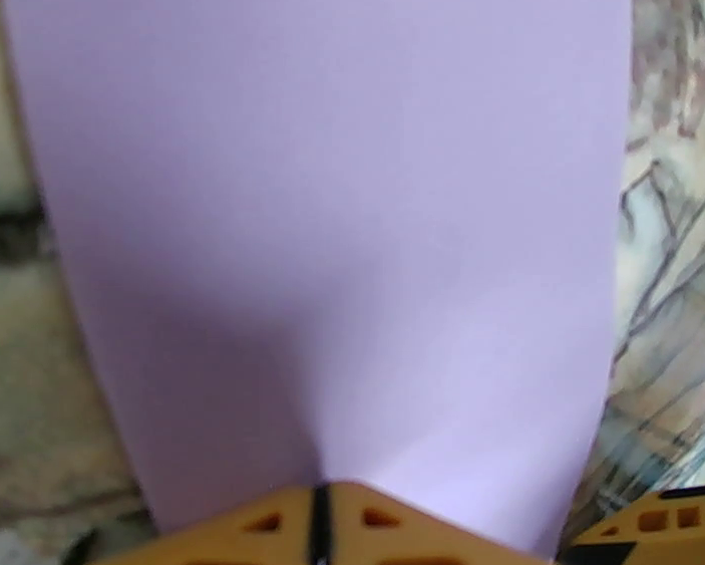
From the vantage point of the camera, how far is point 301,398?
0.09 meters

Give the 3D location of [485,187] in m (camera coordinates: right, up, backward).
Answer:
(0.019, 0.013, -0.094)

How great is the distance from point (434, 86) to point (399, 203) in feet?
0.05

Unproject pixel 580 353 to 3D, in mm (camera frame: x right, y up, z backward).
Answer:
(48, -16, -135)

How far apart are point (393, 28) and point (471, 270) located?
0.04 metres

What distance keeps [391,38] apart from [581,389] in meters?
0.10

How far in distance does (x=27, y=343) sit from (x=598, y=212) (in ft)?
0.32

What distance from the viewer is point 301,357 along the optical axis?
0.276 ft

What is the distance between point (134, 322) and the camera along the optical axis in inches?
2.65

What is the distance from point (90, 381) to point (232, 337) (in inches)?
0.68

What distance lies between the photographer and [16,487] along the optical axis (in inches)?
2.60

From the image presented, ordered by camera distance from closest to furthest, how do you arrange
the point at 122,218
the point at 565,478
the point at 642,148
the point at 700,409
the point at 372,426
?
the point at 122,218 → the point at 372,426 → the point at 642,148 → the point at 565,478 → the point at 700,409

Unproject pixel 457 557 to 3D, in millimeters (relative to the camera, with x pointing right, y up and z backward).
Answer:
(12, -33, -73)

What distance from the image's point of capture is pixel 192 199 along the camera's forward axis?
6.6 cm

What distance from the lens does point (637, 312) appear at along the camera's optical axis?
14.9 centimetres

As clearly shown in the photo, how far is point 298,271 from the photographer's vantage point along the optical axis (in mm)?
78

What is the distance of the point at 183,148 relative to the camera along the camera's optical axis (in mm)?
63

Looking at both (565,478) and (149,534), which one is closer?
(149,534)

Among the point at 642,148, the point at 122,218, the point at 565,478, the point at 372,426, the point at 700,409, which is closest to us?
the point at 122,218

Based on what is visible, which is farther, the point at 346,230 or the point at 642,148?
the point at 642,148

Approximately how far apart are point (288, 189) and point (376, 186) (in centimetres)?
1.3

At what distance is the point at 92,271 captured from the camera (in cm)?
6.2

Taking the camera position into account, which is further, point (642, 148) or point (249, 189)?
point (642, 148)
